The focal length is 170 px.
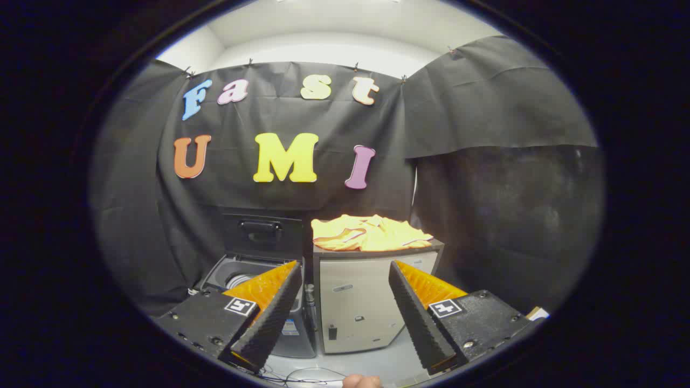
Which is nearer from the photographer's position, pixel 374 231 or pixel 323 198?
pixel 374 231

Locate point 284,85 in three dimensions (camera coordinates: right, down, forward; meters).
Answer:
(-0.417, -0.809, 0.816)

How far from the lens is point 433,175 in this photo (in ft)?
2.82

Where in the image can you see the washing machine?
(245,277)

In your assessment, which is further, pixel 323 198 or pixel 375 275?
pixel 323 198

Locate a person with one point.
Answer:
[361,381]

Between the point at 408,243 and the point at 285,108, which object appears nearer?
the point at 408,243

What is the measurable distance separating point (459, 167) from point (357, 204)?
620 mm

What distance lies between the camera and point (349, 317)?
47.4cm

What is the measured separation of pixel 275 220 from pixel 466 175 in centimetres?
85.0

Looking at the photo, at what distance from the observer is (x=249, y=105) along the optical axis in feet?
2.60

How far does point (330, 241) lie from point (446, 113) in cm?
79.1

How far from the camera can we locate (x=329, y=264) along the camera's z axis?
425 millimetres

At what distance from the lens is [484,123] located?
17.44 inches

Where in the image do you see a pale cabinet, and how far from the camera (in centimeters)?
[366,302], 46.8 centimeters

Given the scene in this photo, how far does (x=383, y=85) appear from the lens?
0.94 metres

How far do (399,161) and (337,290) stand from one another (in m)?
0.88

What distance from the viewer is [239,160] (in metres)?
0.84

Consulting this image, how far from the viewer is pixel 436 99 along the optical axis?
0.67 meters

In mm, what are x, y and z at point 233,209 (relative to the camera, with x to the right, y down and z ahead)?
(-710, 93, 878)
